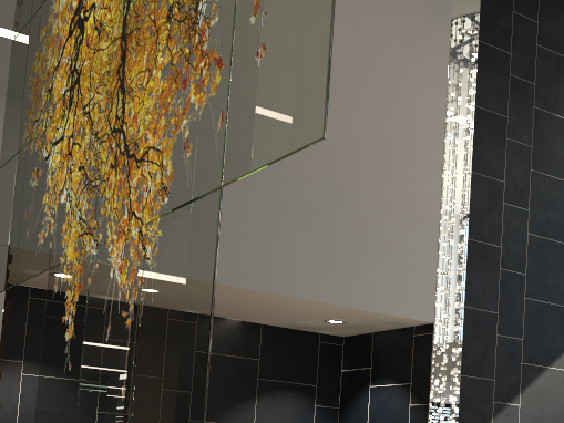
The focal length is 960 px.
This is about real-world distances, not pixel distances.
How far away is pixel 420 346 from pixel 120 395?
510 cm

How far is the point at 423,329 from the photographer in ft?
24.5

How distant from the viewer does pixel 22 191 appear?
394 centimetres

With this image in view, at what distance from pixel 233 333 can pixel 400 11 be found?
9.44 ft

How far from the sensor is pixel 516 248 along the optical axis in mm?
7973

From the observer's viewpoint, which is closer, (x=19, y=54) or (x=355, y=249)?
(x=19, y=54)

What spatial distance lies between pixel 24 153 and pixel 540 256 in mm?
5230

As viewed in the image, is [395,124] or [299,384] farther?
[299,384]

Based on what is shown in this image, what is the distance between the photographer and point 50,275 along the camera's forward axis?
3422mm

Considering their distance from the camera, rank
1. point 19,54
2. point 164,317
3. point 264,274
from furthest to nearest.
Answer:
point 264,274
point 19,54
point 164,317

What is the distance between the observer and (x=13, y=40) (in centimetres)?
449

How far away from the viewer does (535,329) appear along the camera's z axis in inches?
312

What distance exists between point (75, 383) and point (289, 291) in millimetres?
3867

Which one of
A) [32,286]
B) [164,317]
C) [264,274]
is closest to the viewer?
[164,317]

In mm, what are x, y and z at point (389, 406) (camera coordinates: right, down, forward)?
(870, 1585, 7665)

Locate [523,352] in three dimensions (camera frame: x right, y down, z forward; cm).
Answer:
(202, 116, 780)

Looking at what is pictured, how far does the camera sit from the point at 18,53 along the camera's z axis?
14.4 ft

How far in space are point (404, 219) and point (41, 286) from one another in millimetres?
2739

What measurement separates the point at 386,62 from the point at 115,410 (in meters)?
5.40

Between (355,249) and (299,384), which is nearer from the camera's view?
(355,249)

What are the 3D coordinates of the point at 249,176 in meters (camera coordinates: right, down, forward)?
(-0.21, -0.23, 6.82)

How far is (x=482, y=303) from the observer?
7.67 m

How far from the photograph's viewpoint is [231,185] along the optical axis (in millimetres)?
6735
